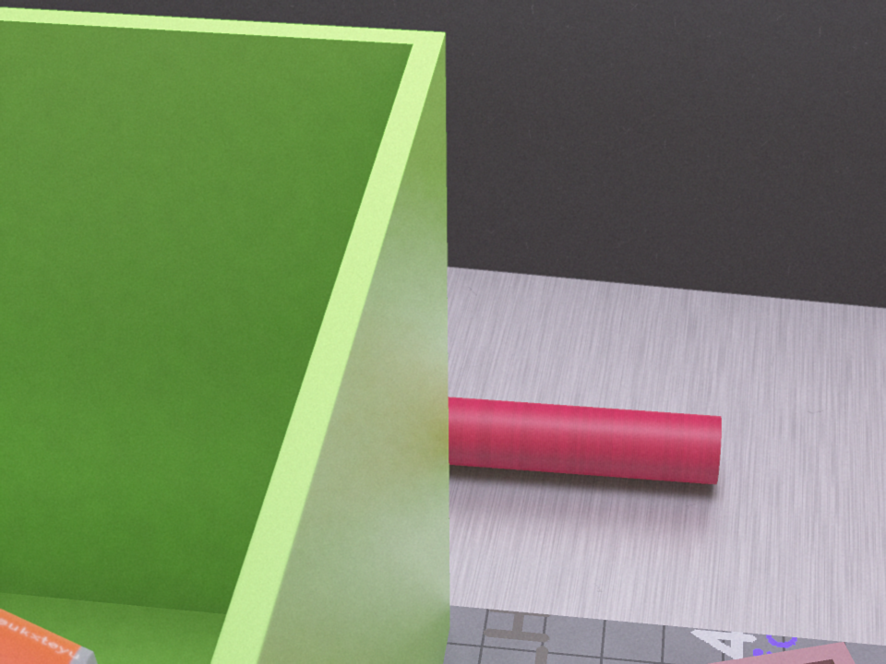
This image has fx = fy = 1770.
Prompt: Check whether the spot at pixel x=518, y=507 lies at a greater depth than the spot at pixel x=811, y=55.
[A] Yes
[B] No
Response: [B]

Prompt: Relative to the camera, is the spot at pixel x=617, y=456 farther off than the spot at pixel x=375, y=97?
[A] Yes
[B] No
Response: [A]

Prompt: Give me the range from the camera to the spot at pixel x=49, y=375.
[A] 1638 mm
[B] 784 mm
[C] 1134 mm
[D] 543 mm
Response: [D]

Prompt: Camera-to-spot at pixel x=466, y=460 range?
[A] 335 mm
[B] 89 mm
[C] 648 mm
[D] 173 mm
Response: [C]

